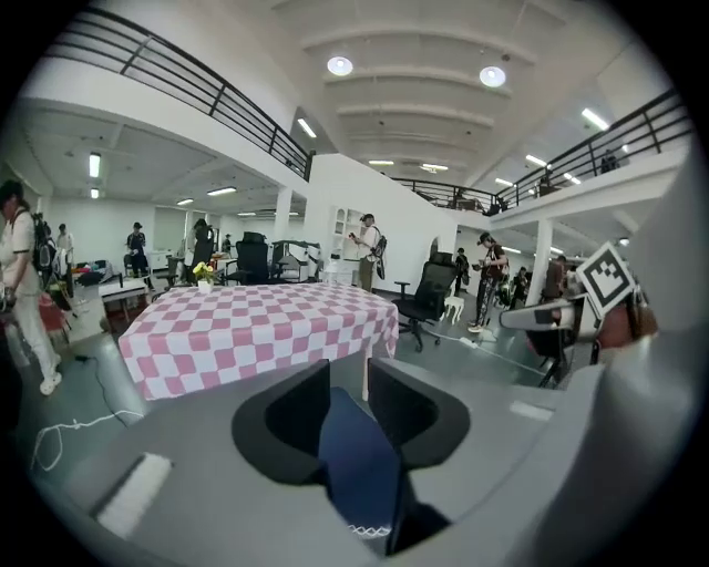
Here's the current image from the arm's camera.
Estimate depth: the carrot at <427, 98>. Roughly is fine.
I can't find the carrot in this picture.
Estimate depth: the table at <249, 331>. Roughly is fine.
I'd estimate 0.5 m.
